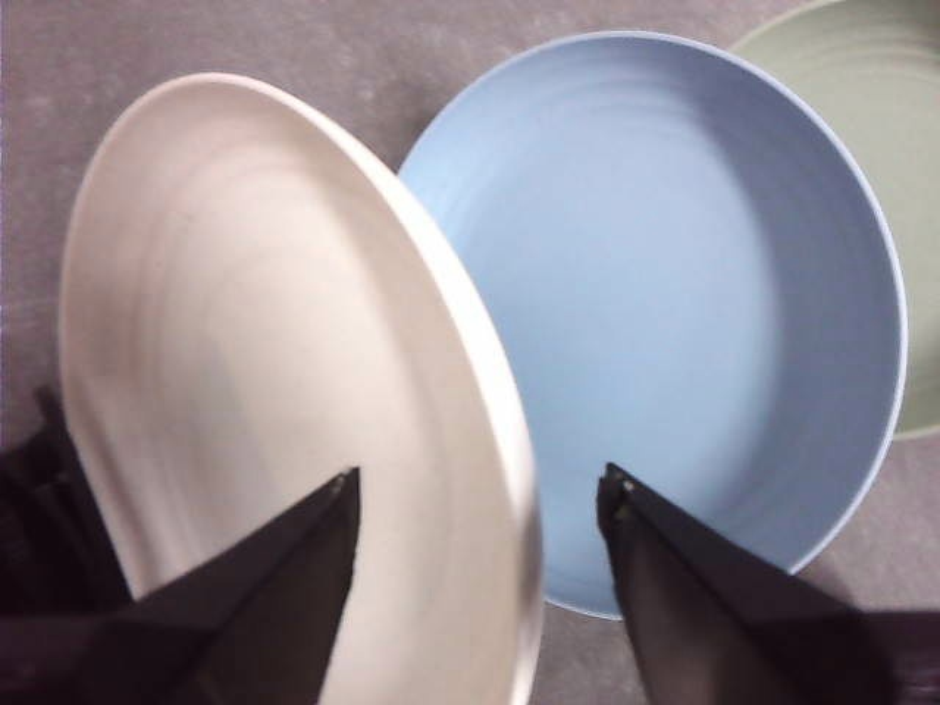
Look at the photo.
**Question:** Am I closer to the sage-green plate at pixel [859, 59] or to the blue plate at pixel [667, 234]?
**Answer:** Pretty sure it's the blue plate.

